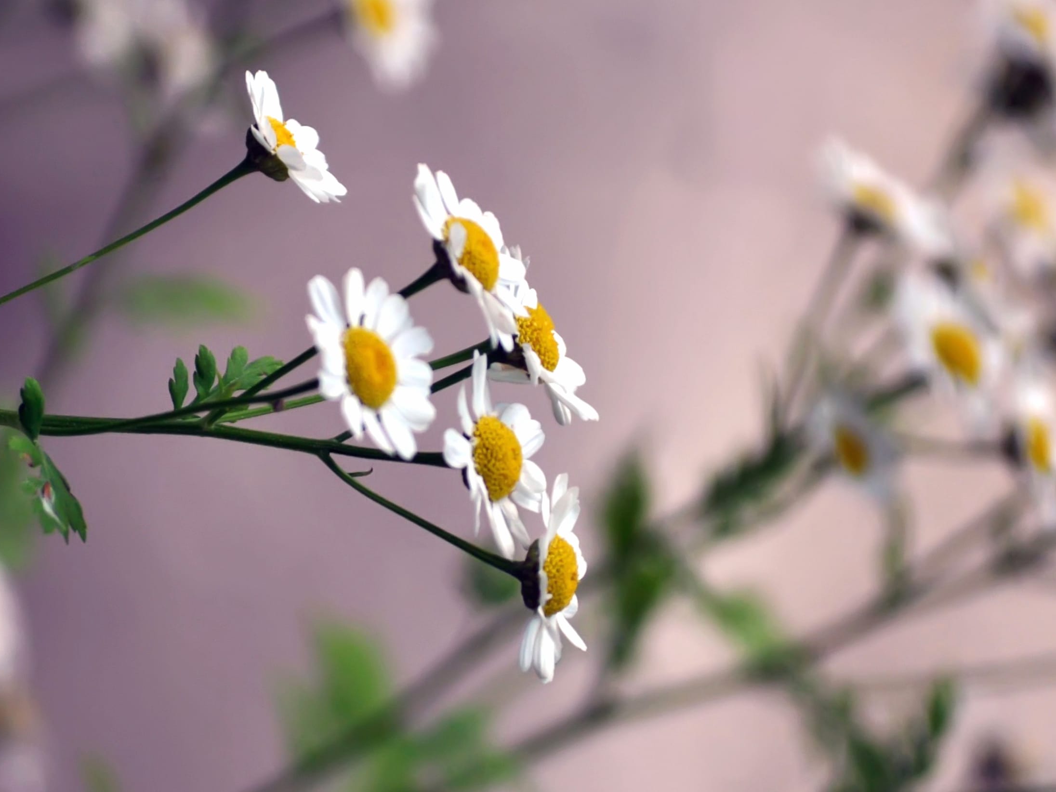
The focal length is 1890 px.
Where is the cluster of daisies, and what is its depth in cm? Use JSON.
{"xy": [404, 371], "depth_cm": 17.7}
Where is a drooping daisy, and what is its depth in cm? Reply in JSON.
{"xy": [554, 584], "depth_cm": 18.6}
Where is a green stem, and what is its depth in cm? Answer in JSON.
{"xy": [66, 268], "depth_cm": 17.2}
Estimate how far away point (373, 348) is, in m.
0.178
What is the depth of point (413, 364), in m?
0.177
